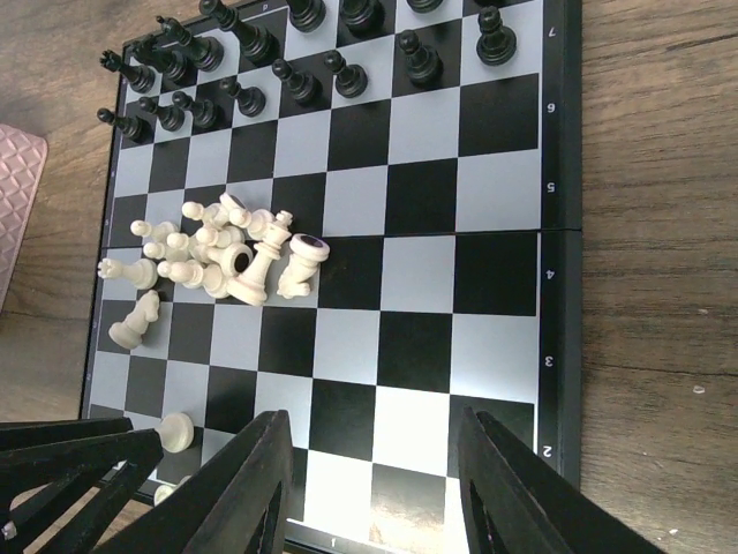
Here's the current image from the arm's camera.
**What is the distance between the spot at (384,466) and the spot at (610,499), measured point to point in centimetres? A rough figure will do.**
8 cm

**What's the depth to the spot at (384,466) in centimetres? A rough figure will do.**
18 cm

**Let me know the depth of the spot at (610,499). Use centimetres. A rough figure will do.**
16 cm

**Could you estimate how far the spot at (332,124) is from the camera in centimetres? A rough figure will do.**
22 cm

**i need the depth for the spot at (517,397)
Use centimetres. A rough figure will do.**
17 cm

